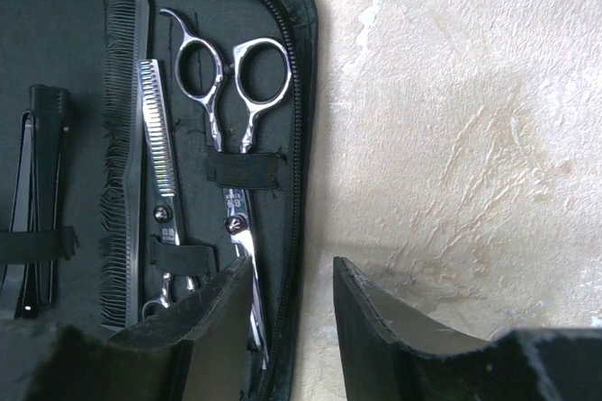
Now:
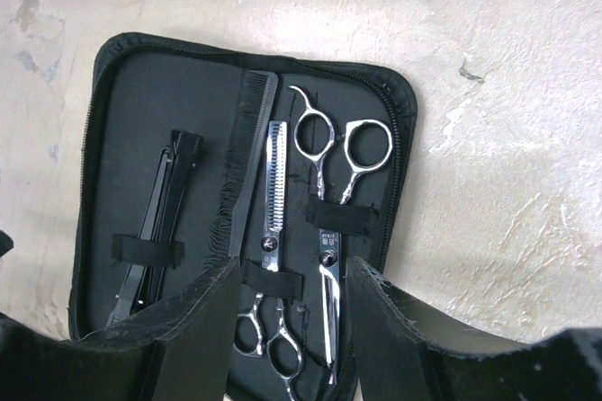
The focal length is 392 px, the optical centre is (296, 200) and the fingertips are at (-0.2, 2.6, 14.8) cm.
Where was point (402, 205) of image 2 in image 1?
[318, 145]
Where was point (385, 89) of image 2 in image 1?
out of view
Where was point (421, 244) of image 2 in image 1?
[346, 191]
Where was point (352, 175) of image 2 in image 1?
[250, 116]
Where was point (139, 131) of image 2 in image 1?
out of view
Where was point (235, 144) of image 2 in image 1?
[112, 95]
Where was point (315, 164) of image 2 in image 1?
[206, 108]
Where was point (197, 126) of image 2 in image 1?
[57, 77]
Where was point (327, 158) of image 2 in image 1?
[219, 98]
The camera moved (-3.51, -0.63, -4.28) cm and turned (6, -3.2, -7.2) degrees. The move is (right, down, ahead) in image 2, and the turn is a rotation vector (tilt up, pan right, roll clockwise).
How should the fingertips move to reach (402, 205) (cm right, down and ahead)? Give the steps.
Match in image 1: (318, 145)
Lens distortion: small
Corrected for the turn = (318, 145) rotated by (-6, 3.2, 7.2) degrees = (344, 191)
Parallax in x = 344 - 402 = -58 px
Pixels from centre = 344 - 296 = 48 px
Depth = (focal length * move right - pixels from centre * move ahead) / parallax = (392 * (-3.51) - 48 * (-4.28)) / (-58) = (-1375.92 - (-205.44)) / (-58) = -1170.48 / (-58) = 20.2 cm
Right of the camera = (x - centre x) * depth / focal length = (402 - 296) * 20.2 / 392 = 5.5 cm
Down from the camera = (y - centre y) * depth / focal length = (205 - 200) * 20.2 / 392 = 0.3 cm
Offset = (right, down, depth) - fingertips = (5.5, 0.3, 20.2) - (-0.2, 2.6, 14.8) = (5.7, -2.3, 5.4) cm
Between the fingers? no
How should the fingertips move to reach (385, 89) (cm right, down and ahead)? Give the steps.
Match in image 1: out of view, so can't triangulate
Depth ≈ 19.4 cm
Right of the camera = (x - centre x) * depth / focal length = (385 - 296) * 19.4 / 392 = 4.4 cm
Down from the camera = (y - centre y) * depth / focal length = (89 - 200) * 19.4 / 392 = -5.5 cm
Offset = (right, down, depth) - fingertips = (4.4, -5.5, 19.4) - (-0.2, 2.6, 14.8) = (4.6, -8.1, 4.6) cm
Between the fingers? no
